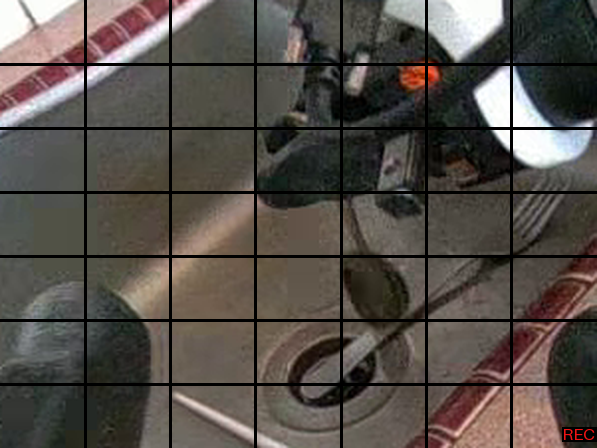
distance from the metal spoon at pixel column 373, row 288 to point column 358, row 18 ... 8.4 inches
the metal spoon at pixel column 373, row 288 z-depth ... 15.8 inches
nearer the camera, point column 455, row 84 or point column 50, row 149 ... point column 455, row 84
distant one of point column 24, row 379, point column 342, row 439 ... point column 342, row 439
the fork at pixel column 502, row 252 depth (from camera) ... 18.1 inches
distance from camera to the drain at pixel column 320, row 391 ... 16.7 inches
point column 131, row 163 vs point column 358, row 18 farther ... point column 131, row 163
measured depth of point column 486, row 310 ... 16.9 inches
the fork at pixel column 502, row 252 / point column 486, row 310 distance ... 1.8 inches
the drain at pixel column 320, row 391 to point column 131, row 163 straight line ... 7.0 inches
